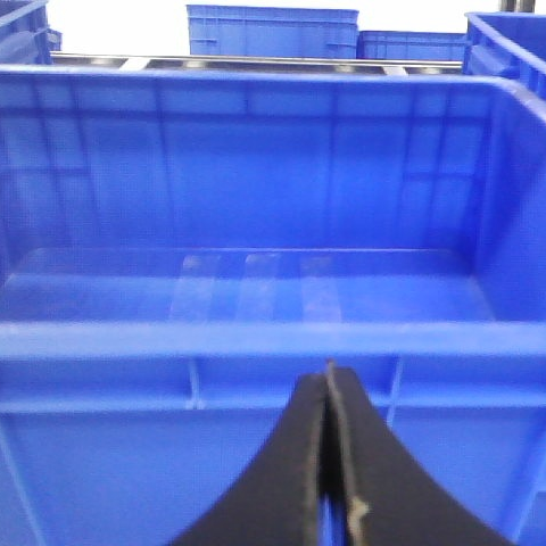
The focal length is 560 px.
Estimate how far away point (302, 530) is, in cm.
6.4
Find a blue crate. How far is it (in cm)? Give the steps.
Location: (220, 29)
Edge pixels: (189, 29), (356, 34)
Apparent size = √((356 - 189)² + (34 - 29)²) = 167 px
True size ≈ 40.7 cm
Depth = focal length × true size / apparent size = 560 × 40.7 / 167 = 136.5 cm
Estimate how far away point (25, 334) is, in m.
0.177
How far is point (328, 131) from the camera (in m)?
0.457
